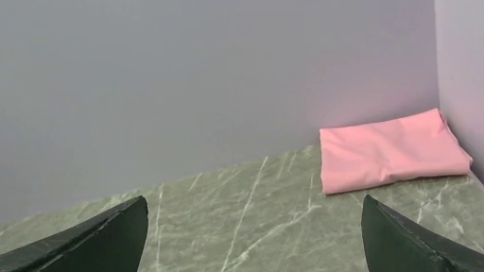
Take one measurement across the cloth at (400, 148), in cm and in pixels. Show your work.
Physical size ≈ 23.1 cm
Edge pixels: (322, 160), (457, 140)
Apparent size = √((457 - 322)² + (160 - 140)²) = 136 px
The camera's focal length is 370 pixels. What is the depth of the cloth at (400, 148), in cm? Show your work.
Depth = focal length · physical size / apparent size = 370 · 23.1 / 136 = 62.8 cm
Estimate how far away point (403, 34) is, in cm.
66.3
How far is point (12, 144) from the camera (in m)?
0.779
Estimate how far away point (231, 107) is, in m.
0.737
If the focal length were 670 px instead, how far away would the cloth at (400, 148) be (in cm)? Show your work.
Depth = focal length · physical size / apparent size = 670 · 23.1 / 136 = 113.8 cm
